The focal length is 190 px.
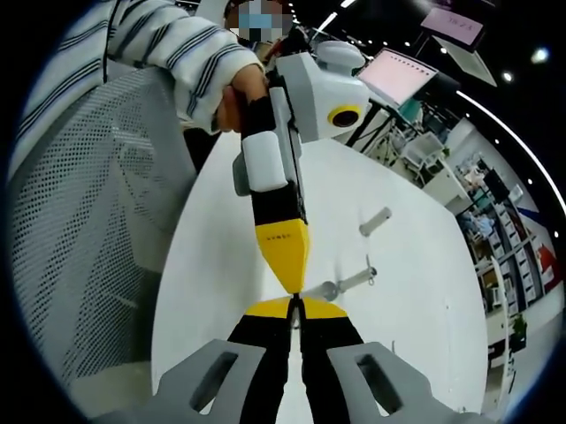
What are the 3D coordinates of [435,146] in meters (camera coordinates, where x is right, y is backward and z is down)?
(1.768, -1.689, -0.864)

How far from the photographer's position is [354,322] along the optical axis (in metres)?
0.213

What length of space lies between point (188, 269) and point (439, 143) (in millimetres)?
2555

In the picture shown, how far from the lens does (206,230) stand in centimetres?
20.6

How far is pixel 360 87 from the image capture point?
0.106 m

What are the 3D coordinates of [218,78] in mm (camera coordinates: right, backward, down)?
(-62, -119, -118)

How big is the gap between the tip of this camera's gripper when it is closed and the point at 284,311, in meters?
0.041

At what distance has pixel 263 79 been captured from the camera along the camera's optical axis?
11.5cm

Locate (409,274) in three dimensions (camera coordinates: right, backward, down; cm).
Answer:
(23.9, -31.7, 11.9)

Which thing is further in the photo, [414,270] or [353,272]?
[414,270]

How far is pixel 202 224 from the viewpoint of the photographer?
20.8 centimetres

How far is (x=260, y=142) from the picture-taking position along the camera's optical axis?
9.3 cm

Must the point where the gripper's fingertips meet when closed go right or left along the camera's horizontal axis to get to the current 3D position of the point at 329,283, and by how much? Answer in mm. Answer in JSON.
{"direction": "right", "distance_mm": 30}

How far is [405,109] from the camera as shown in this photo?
131.3 centimetres

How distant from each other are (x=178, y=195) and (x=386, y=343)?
366mm

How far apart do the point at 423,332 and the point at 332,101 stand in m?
0.406

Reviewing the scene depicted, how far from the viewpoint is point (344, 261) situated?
0.267 m

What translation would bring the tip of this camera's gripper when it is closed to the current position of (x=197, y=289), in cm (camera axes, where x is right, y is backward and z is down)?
(-10.1, -4.0, 1.4)

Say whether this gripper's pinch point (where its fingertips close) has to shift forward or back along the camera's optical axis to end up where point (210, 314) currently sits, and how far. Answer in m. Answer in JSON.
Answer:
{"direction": "forward", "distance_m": 0.031}

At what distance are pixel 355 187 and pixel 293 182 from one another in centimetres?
33.6

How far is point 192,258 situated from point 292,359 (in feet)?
0.511

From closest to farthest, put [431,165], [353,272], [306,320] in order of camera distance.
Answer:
[306,320] < [353,272] < [431,165]

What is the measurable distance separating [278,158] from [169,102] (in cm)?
16.7

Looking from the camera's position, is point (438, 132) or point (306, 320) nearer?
point (306, 320)

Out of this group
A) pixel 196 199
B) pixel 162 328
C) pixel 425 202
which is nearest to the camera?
pixel 162 328

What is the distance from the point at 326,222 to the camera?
0.299 m

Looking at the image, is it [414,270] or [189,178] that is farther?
[414,270]
